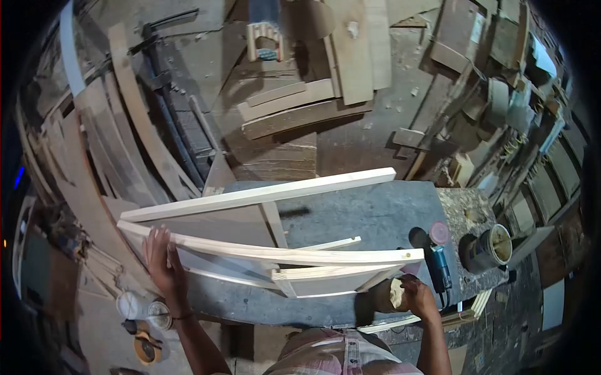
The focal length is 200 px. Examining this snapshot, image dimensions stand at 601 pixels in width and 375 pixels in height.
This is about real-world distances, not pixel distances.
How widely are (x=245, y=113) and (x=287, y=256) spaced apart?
573 millimetres

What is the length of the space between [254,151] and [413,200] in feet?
2.835

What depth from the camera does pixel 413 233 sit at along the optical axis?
2.281 feet

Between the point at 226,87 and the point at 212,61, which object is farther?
the point at 226,87

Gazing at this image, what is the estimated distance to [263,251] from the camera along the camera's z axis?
302mm

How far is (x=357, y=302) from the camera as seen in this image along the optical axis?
60.1 cm

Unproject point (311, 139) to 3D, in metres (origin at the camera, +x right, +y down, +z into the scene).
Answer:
(0.056, -0.252, 0.938)

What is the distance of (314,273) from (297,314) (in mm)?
371

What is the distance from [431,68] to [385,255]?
0.796 meters

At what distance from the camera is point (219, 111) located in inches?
31.61

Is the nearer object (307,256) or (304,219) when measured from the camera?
(307,256)

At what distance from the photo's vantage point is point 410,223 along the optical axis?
2.376 ft

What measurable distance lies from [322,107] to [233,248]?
2.014 feet

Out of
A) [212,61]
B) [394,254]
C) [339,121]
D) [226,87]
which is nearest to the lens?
[394,254]

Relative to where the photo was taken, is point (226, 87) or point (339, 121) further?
point (339, 121)

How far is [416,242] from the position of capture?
665 mm

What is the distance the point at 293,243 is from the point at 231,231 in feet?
0.774

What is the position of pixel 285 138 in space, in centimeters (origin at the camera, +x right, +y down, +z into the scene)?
(-7.0, -25.8, 93.9)

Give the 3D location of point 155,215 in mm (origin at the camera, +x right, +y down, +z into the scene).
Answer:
(-336, 58, 358)

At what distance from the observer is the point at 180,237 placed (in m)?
0.308

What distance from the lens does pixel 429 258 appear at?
608 mm

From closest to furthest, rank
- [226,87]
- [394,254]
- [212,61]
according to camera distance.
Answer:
1. [394,254]
2. [212,61]
3. [226,87]

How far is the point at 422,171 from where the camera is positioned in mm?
1275
